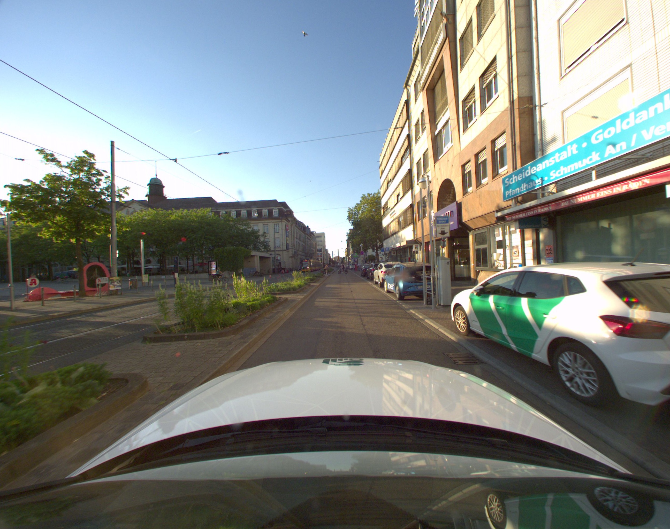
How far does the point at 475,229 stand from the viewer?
13712 mm

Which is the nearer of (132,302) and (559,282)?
(559,282)

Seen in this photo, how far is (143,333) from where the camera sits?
613cm

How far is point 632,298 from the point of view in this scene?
2370 mm

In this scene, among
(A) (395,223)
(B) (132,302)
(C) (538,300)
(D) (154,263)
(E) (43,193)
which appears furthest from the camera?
(D) (154,263)

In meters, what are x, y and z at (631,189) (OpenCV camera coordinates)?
(6.04, -1.51, 5.19)

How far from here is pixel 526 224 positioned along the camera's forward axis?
8.73 meters

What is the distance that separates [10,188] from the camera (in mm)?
15344

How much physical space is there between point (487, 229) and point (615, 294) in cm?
1117

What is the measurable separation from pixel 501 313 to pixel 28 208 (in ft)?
76.3

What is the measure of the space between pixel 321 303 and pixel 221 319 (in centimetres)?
481

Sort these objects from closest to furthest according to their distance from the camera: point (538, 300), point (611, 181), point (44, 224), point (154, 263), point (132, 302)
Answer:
1. point (538, 300)
2. point (611, 181)
3. point (132, 302)
4. point (44, 224)
5. point (154, 263)

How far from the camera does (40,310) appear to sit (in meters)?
11.4

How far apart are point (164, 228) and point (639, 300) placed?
5095 centimetres

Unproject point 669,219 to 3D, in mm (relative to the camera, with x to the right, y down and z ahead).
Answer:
(11383, -1468, 8642)

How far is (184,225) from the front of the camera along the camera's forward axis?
41944mm

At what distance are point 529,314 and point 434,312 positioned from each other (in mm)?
4304

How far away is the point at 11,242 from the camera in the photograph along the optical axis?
1150 cm

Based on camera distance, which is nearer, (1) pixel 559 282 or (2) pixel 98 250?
(1) pixel 559 282

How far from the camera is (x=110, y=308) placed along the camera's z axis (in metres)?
11.3

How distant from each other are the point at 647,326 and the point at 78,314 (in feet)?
50.0

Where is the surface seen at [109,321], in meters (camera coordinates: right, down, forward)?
(-7.59, 1.89, 8.26)
